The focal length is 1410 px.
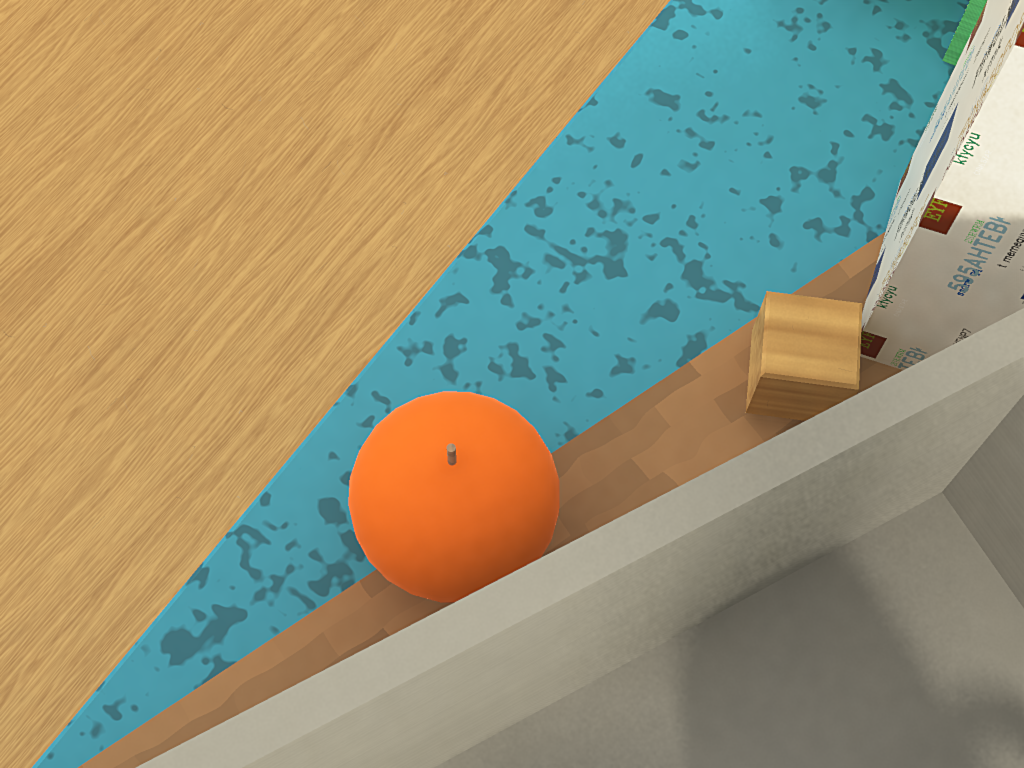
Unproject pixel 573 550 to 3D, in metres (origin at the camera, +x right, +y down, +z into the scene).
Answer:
(0.014, 0.038, 0.319)

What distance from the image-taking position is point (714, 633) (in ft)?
1.415

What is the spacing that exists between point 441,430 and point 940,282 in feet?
0.506

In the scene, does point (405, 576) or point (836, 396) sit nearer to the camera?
point (405, 576)

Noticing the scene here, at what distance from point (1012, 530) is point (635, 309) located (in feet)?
0.464

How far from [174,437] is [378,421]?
1.031m

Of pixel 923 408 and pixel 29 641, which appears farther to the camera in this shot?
pixel 29 641

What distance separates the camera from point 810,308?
447 mm

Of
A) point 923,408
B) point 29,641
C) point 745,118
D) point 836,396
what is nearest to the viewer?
point 923,408

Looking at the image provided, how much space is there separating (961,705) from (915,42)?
250 mm

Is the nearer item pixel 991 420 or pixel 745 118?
pixel 991 420

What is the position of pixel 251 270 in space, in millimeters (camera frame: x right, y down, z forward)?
(-282, -123, 1531)

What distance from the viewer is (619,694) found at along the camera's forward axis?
0.423 meters

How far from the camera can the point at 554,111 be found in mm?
1622

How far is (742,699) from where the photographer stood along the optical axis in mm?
423

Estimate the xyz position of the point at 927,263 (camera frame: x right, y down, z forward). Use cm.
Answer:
(12.1, -3.5, 41.3)

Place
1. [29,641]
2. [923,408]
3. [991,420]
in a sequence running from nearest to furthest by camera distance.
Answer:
[923,408], [991,420], [29,641]

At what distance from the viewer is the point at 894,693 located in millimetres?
424

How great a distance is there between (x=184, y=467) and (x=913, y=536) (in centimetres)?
109.2

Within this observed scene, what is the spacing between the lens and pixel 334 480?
1.494 feet

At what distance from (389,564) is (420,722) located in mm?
63

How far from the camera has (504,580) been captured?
316mm

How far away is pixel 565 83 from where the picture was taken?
1.638 meters
